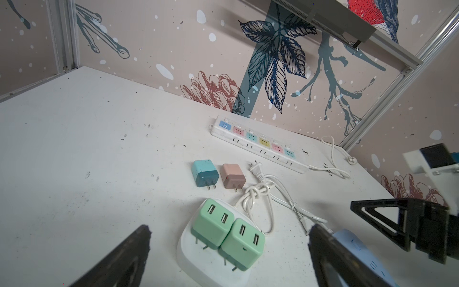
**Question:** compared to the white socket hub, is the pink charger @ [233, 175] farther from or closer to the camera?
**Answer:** farther

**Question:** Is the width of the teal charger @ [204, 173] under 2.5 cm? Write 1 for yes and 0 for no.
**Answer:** 0

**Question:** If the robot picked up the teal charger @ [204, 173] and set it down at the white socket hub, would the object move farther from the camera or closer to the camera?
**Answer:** closer

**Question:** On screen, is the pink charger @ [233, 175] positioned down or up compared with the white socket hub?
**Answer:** up

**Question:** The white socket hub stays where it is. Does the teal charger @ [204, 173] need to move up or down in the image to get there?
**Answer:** down

